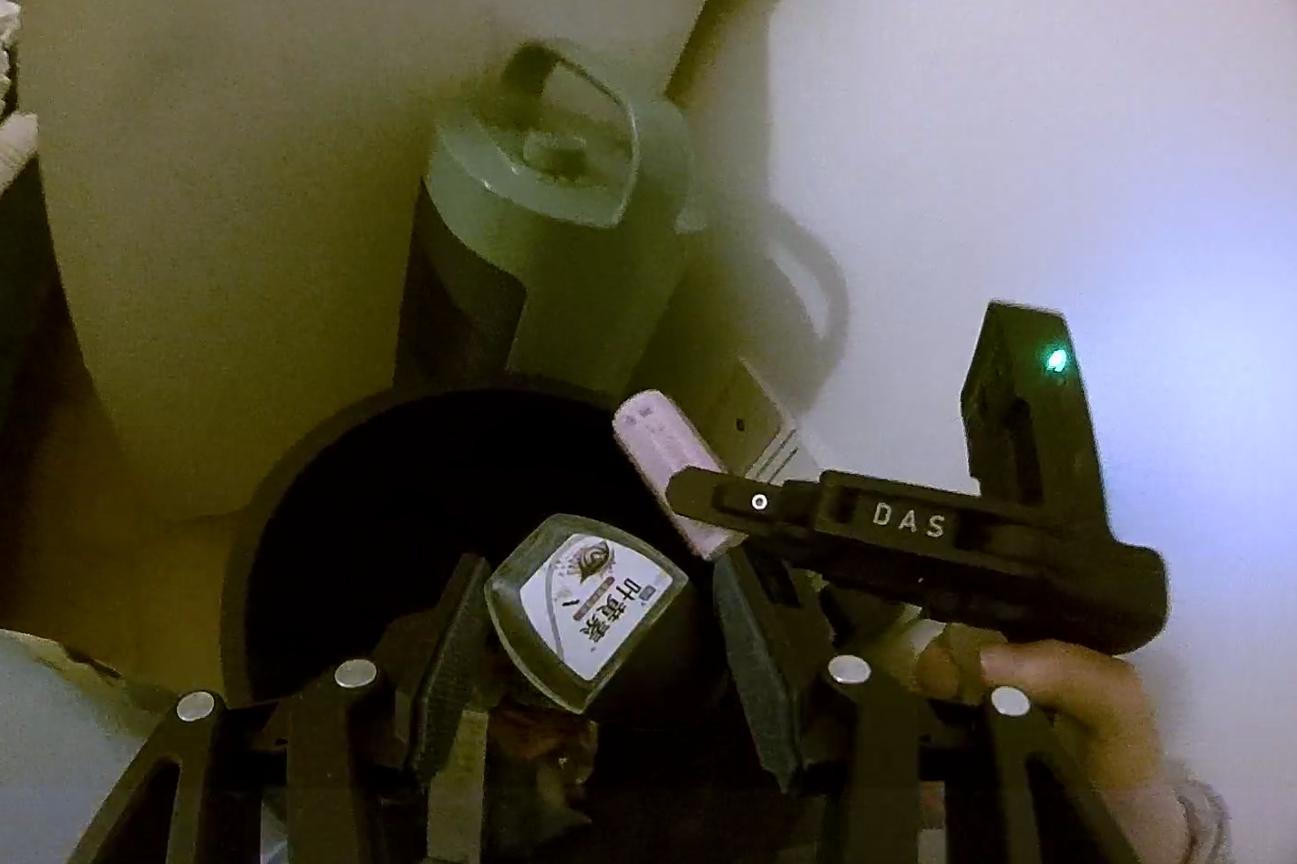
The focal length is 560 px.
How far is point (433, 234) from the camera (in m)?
0.345
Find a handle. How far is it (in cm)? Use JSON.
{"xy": [659, 182], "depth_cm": 28.2}
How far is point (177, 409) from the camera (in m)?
0.468
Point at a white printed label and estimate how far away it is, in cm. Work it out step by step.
Location: (593, 590)
Edges: (546, 562), (631, 632)
Size in pixels = √((631 − 546)² + (632 − 562)²) = 110 px
Physical size ≈ 2.3 cm
Distance from the camera = focal length × physical size ÷ size in pixels = 560 × 2.3 ÷ 110 = 11.7 cm
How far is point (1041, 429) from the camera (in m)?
0.132
